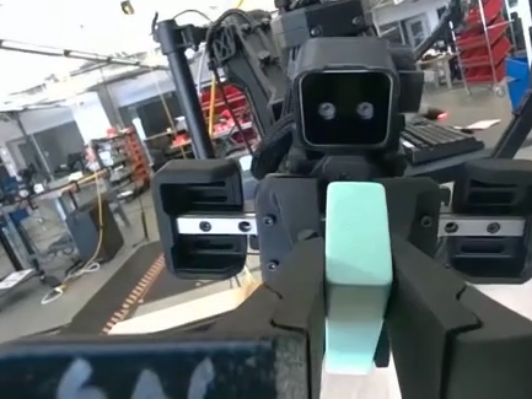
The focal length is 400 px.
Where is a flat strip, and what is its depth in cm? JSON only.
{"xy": [356, 252], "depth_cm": 9.3}
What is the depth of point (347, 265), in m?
0.090
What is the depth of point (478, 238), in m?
0.200
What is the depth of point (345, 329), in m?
0.097
